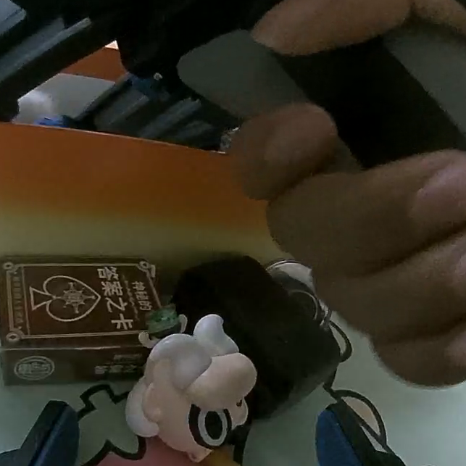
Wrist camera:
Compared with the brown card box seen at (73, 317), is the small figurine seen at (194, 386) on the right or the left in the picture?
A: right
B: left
A
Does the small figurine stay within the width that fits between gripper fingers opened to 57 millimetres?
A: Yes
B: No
A
